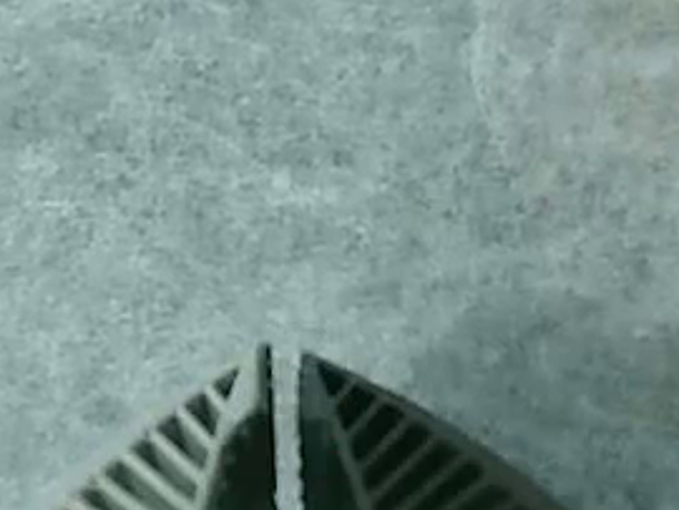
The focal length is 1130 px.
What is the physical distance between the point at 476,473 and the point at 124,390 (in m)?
0.076

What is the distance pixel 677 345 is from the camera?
15.2cm

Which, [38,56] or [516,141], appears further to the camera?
[38,56]

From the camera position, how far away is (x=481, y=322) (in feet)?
0.522

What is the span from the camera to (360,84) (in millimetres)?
170

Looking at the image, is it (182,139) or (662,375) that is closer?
(662,375)

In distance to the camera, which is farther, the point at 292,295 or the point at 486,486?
the point at 292,295

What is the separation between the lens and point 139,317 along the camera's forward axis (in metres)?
0.172

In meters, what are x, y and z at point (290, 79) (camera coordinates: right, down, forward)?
(-0.008, -0.027, 0.173)

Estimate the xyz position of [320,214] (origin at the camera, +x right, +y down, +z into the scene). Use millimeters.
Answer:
(-3, -6, 168)

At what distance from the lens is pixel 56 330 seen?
0.572 ft

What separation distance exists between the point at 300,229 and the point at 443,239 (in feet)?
0.071

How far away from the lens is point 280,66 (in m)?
0.174

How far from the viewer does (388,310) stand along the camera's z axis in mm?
163

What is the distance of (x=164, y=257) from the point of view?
172mm

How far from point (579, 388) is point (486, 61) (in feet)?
0.162

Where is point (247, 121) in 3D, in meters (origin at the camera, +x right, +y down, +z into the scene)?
(-0.014, -0.020, 0.173)

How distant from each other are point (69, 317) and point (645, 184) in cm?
8.8

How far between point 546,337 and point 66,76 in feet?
0.285

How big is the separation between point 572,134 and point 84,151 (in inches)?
2.98

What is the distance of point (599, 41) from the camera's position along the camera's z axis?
0.163m

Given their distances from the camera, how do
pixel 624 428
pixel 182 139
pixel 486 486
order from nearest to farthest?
pixel 486 486 → pixel 624 428 → pixel 182 139

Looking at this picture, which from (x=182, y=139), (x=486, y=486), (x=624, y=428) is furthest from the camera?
(x=182, y=139)
